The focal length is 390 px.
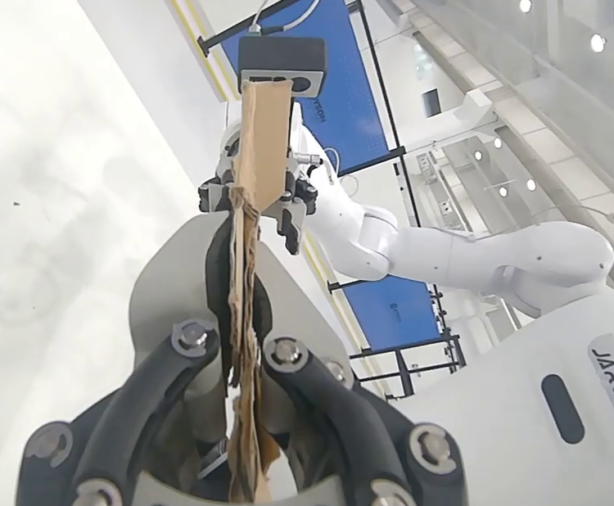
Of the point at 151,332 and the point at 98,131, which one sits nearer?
the point at 151,332

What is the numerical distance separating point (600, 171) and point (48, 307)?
20.633 ft

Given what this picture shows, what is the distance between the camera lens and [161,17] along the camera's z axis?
93.72 inches

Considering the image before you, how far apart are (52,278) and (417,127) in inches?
255.45

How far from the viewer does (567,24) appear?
485.9 centimetres

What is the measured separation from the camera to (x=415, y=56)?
634.9 centimetres

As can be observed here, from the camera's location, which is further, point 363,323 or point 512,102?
point 512,102

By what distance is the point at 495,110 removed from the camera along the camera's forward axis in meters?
6.098

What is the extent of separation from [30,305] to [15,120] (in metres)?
0.201

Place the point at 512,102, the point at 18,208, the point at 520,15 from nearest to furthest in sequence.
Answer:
the point at 18,208
the point at 520,15
the point at 512,102

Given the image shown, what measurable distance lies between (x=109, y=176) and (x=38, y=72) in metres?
0.150

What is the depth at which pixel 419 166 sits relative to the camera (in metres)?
6.435

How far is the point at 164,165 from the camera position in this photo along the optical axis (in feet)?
2.184

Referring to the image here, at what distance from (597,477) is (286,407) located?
1.355ft

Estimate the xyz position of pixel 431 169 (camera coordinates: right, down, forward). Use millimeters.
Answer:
(1897, -1283, 6370)

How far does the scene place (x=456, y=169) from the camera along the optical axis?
20.709 ft

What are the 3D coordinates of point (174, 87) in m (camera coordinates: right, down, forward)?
(-0.799, -1.015, 2.283)

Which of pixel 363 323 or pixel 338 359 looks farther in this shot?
pixel 363 323

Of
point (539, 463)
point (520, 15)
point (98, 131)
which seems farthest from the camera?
point (520, 15)

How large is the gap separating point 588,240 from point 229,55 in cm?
295.3

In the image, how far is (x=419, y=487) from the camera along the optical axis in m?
0.069

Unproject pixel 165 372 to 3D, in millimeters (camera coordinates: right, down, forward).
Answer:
(-29, 25, 79)

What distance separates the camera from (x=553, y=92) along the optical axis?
545.2cm
